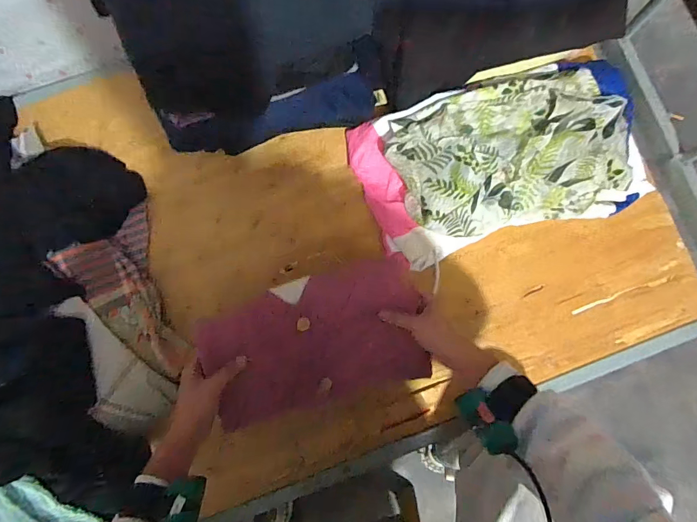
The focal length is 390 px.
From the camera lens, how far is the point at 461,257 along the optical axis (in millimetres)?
726

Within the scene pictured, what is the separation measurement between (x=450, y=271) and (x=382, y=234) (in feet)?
0.470

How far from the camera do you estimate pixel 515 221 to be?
2.307 feet

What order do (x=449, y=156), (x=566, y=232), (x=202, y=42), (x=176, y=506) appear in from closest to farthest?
(x=176, y=506) → (x=202, y=42) → (x=449, y=156) → (x=566, y=232)

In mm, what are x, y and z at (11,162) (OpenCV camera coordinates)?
(-585, -172, 680)

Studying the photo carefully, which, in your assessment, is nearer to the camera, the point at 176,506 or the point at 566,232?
the point at 176,506

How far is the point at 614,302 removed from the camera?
0.720 m

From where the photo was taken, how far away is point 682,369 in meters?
1.071

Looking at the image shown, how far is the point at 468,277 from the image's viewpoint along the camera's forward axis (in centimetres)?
72.2

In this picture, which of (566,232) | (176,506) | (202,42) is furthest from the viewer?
(566,232)

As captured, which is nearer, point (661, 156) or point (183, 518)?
point (183, 518)

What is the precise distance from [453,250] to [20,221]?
74.7 cm

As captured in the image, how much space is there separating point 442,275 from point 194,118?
19.65 inches

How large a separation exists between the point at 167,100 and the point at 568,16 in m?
0.632

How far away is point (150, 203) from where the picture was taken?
2.399 ft

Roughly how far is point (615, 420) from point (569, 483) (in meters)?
0.924

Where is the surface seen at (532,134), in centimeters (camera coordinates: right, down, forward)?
(31.7, -21.9, 67.7)

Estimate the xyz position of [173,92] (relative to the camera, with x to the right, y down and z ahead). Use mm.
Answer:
(-267, -257, 595)

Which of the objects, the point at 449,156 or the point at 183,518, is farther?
the point at 449,156

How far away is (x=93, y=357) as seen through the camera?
2.011ft

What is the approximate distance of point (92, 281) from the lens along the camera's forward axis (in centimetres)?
65.0

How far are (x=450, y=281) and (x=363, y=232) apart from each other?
18.5cm

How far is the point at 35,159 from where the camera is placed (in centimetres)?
70.0
